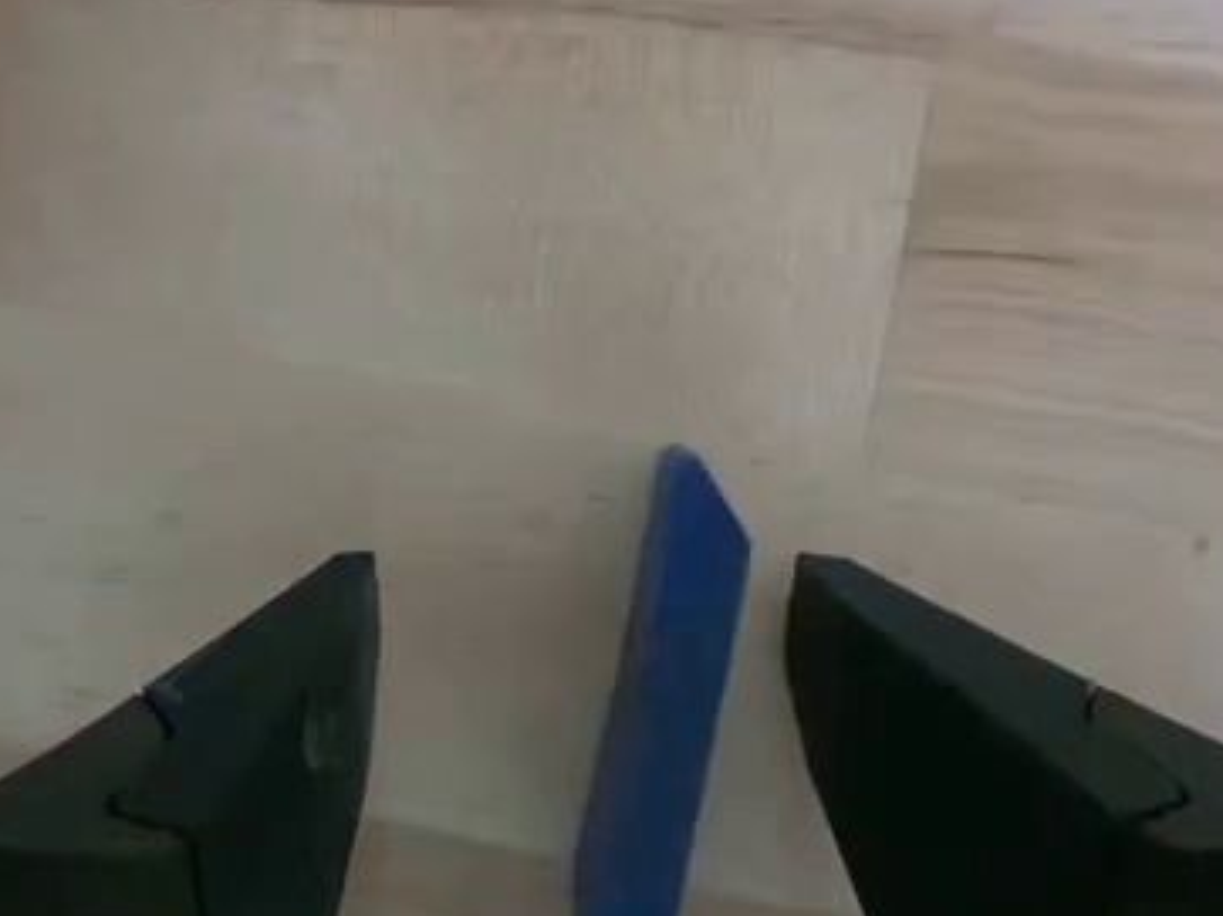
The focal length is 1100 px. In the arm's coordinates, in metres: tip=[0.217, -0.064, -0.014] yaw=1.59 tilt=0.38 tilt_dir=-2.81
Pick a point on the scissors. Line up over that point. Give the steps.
Scissors: at (660, 714)
Going straight down, the gripper lands at: (607, 606)
Gap right in the picture ≈ 0.005 m
Gap up in the picture ≈ -0.008 m
Picture right, in the arm's axes = (cos(yaw), sin(yaw)) = (cos(1.59), sin(1.59)) = (-0.019, 1.000)
Picture up, in the arm's axes = (-sin(yaw), cos(yaw)) = (-1.000, -0.019)
Move = gap right × picture right + gap up × picture up = 0.005 × (-0.019, 1.000) + (-0.008) × (-1.000, -0.019) = (0.008, 0.005) m
Goal = tip + move = (0.217, -0.064) + (0.008, 0.005) = (0.225, -0.059) m
Distance to move = √(0.008² + 0.005²) = 0.009 m
Lined up before the move (within 0.02 m)? 0.009 < 0.02, so yes
